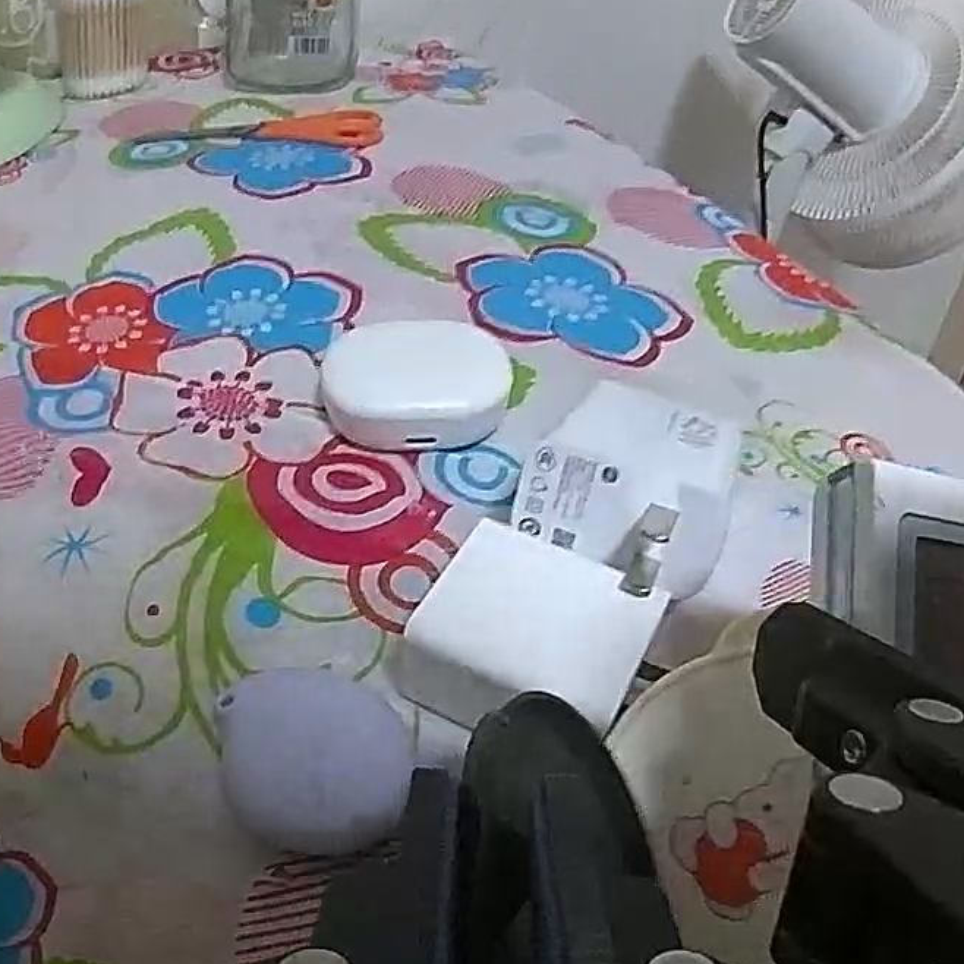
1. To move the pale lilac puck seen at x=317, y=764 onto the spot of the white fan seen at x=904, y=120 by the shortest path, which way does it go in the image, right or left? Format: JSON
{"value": "right"}
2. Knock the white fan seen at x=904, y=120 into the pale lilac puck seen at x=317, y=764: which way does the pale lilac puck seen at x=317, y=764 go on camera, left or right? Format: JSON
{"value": "left"}
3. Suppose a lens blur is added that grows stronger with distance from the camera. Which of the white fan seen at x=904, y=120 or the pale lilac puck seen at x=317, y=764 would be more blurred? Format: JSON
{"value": "the white fan"}
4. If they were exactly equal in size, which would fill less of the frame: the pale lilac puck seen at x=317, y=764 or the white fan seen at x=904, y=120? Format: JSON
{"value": "the white fan"}
